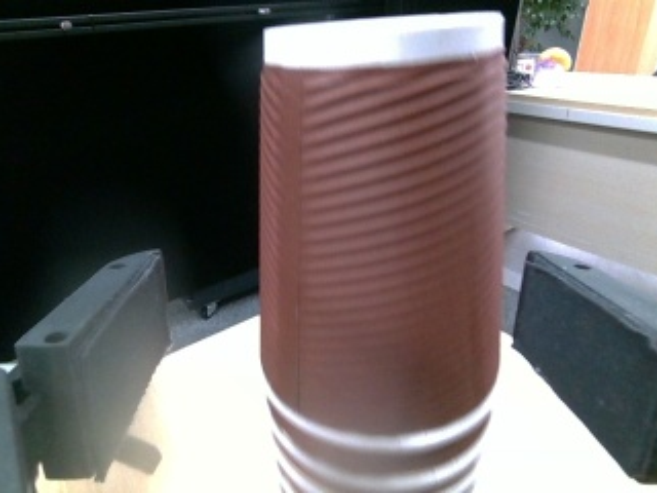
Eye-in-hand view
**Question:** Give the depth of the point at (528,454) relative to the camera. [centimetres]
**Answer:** 44.2

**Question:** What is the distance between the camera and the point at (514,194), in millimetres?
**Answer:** 1764

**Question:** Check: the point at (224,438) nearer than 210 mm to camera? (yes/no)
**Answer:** no

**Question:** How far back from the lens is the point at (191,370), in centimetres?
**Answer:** 55.2

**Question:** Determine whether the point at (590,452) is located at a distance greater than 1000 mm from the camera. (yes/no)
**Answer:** no

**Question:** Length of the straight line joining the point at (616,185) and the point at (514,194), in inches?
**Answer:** 13.9

